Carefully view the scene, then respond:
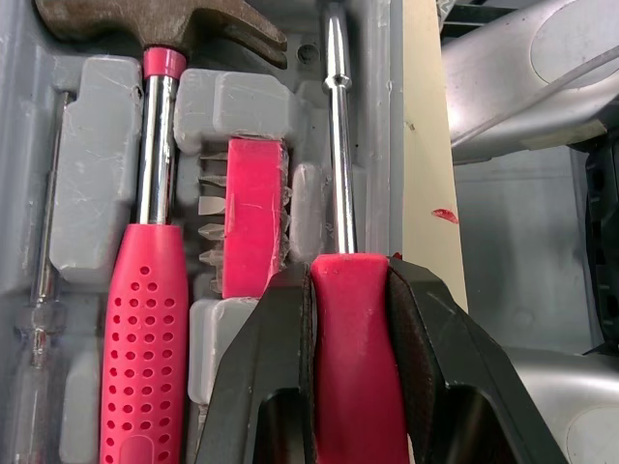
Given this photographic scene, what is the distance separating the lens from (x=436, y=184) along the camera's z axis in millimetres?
132

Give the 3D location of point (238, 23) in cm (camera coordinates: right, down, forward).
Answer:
(-2.1, -6.1, 11.0)

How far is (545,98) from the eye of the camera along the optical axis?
221mm

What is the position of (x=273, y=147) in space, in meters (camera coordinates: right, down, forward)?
(-0.010, -0.024, 0.108)

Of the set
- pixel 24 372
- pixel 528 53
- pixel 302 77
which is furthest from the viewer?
pixel 528 53

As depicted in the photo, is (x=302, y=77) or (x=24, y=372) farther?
(x=302, y=77)

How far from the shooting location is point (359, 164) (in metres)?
0.116

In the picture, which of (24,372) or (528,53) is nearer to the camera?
(24,372)

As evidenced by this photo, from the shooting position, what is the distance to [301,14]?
0.397 feet

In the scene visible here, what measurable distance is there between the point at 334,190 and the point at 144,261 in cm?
5.5

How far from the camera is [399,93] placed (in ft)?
0.380

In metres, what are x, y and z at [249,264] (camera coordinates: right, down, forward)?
(-0.017, 0.009, 0.104)

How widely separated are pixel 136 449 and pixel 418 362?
75mm

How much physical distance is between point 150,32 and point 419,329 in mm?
107

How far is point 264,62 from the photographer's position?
0.121 meters

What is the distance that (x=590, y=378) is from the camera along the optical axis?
22.2 cm

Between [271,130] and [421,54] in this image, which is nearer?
[271,130]

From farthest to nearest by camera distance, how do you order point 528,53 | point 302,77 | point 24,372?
point 528,53 > point 302,77 > point 24,372

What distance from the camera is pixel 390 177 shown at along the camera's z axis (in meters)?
0.114

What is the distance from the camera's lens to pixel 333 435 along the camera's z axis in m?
0.074

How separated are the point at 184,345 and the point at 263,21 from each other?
0.311 ft

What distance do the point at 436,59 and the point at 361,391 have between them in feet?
0.388

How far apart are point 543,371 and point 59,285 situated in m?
0.252
